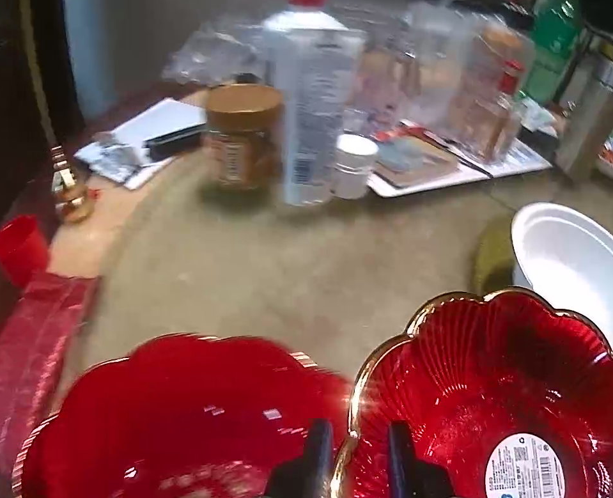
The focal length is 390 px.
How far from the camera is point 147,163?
1.384 ft

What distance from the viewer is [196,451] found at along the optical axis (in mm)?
177

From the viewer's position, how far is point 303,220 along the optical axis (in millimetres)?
369

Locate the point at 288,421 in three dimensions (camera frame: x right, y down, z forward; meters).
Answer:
(-0.010, 0.082, 0.178)

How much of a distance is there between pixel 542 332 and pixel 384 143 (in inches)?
12.31

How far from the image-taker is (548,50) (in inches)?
24.98

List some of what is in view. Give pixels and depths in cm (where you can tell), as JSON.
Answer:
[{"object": "white barcode label", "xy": [525, 481], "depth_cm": 11.9}, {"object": "round table", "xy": [300, 267], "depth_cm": 32.9}, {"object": "green bottle", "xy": [556, 34], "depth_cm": 60.1}, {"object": "brown-lidded jar", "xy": [243, 136], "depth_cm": 31.4}, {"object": "clear bottle", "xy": [310, 101]}, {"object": "red cup", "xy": [18, 245]}]

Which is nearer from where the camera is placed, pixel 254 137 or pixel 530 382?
pixel 530 382

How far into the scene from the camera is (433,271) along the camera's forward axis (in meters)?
0.339

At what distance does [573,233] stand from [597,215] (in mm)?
238

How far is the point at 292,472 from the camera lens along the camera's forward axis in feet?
0.275

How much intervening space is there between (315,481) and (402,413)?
55 mm

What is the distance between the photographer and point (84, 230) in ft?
1.165

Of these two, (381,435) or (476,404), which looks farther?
(476,404)

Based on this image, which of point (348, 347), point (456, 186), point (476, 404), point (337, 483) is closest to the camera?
point (337, 483)

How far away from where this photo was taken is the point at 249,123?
1.005 ft

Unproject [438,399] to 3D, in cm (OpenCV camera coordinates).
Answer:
(5.0, 5.6, 13.5)

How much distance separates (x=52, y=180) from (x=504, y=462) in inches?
20.52
